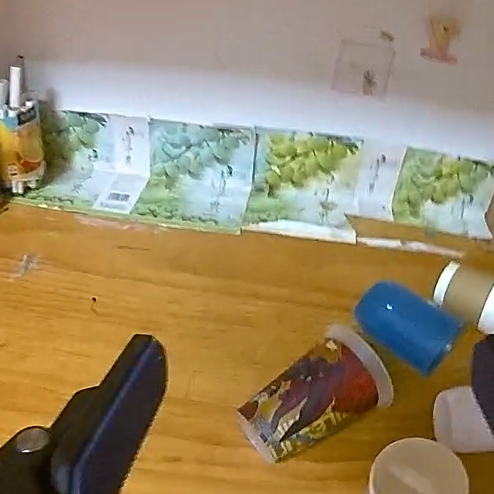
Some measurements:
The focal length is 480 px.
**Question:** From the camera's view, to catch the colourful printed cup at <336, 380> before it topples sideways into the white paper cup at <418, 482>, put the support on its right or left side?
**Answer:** Right.

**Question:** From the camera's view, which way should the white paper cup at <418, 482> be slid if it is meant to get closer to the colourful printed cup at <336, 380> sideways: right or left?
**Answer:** Left.

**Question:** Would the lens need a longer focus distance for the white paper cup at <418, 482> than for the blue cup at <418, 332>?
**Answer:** No.

